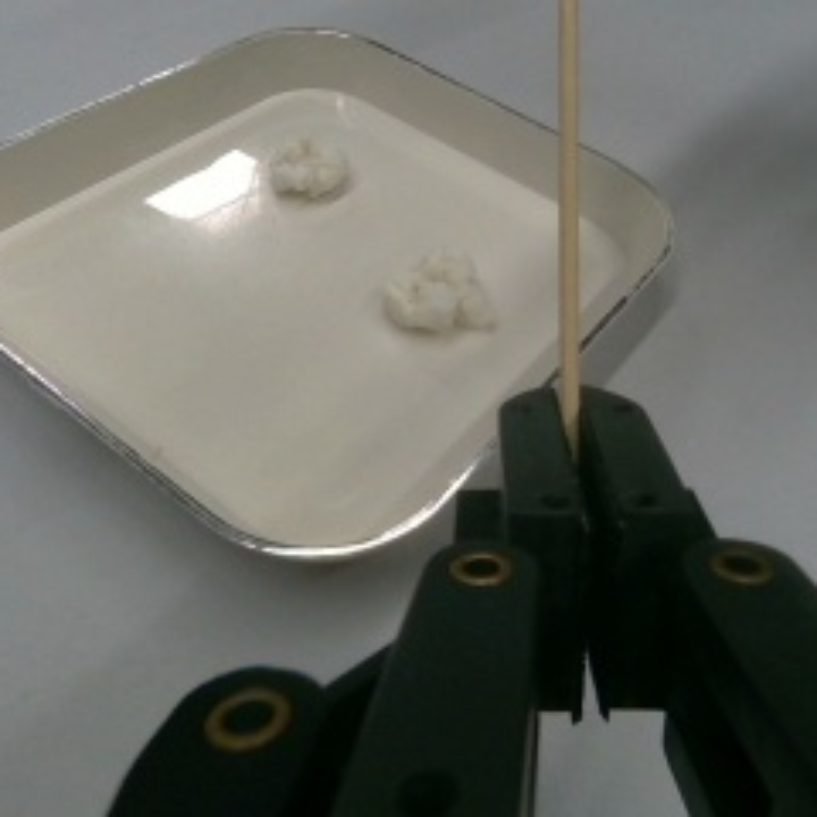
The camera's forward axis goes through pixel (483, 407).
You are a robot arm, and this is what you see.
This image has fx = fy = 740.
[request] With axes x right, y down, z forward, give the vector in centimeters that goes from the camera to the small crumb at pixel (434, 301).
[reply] (-1.2, -2.6, 17.8)
